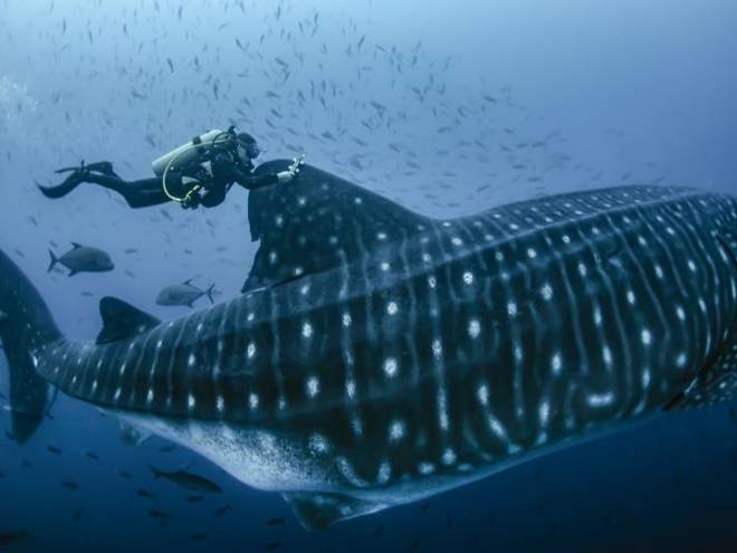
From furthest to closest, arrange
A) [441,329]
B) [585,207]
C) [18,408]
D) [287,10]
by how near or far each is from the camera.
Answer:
[287,10], [18,408], [585,207], [441,329]

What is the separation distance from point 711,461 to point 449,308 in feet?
48.5

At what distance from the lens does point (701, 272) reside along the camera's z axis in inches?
141

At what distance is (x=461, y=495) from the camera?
11831 millimetres

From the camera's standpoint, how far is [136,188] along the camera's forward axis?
6131 mm

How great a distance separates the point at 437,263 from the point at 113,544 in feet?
48.2

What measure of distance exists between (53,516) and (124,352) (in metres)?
14.7

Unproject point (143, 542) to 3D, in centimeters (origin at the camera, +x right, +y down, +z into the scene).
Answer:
(-574, 681, 1360)

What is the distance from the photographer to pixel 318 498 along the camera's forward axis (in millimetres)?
3580

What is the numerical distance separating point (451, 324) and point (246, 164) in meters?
3.40

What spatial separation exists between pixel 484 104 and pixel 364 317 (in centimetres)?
3489

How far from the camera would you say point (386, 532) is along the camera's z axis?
12158mm

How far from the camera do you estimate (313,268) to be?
138 inches

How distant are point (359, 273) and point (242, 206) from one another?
2306 cm

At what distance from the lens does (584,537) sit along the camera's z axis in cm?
1173

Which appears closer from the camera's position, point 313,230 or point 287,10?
point 313,230

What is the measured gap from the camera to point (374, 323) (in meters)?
3.15

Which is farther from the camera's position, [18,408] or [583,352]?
[18,408]

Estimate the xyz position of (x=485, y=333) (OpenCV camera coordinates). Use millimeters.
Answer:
(720, 351, 3141)

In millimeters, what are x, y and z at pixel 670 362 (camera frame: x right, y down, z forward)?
(2023, 576, 3347)

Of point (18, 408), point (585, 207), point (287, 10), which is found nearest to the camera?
point (585, 207)

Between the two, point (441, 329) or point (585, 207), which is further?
point (585, 207)

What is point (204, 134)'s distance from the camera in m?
5.77
